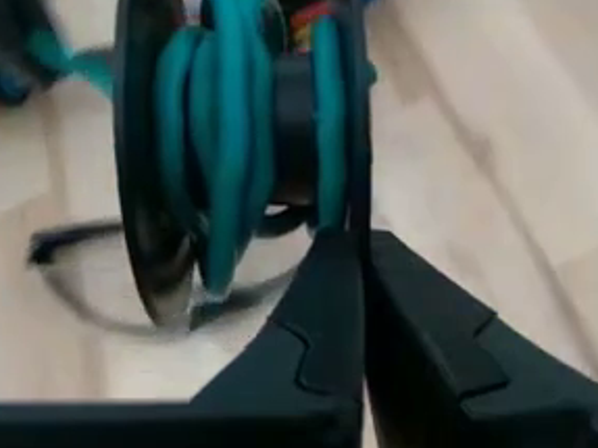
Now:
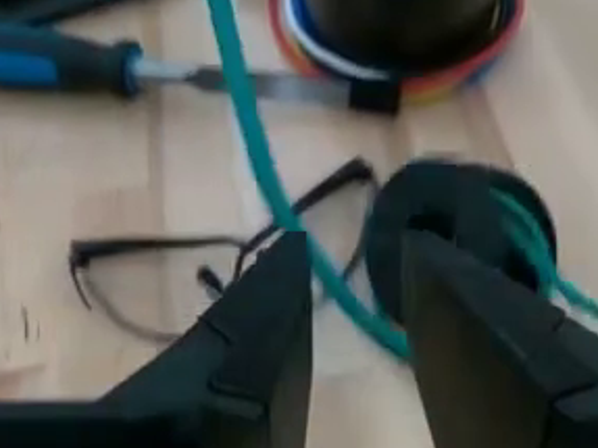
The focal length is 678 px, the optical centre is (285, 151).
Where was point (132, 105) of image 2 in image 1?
[22, 110]
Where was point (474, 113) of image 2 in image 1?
[383, 31]
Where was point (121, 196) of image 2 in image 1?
[25, 212]
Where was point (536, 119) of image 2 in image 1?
[455, 20]
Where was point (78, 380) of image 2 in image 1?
hidden
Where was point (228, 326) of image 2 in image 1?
on the gripper
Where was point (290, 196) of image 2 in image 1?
hidden
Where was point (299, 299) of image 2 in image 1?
on the gripper
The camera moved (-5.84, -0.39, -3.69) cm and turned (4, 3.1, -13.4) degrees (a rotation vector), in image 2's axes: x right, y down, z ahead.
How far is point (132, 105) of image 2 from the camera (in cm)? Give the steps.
Match in image 1: (22, 110)
Lens distortion: small
Corrected for the turn = (22, 110) rotated by (-4, -3.1, 13.4) degrees = (-8, 91)
Parallax in x = -8 - 132 = -140 px
Pixels from centre = -8 - 285 = -293 px
Depth = (focal length * move right - pixels from centre * move ahead) / parallax = (678 * (-5.84) - (-293) * (-3.69)) / (-140) = (-3959.52 - 1081.17) / (-140) = -5040.69 / (-140) = 36.0 cm
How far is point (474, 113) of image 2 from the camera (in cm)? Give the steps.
Match in image 1: (383, 31)
Lens distortion: small
Corrected for the turn = (383, 31) rotated by (-4, -3.1, 13.4) degrees = (365, 101)
Parallax in x = 365 - 474 = -109 px
Pixels from centre = 365 - 285 = 80 px
Depth = (focal length * move right - pixels from centre * move ahead) / parallax = (678 * (-5.84) - 80 * (-3.69)) / (-109) = (-3959.52 - (-295.2)) / (-109) = -3664.32 / (-109) = 33.6 cm
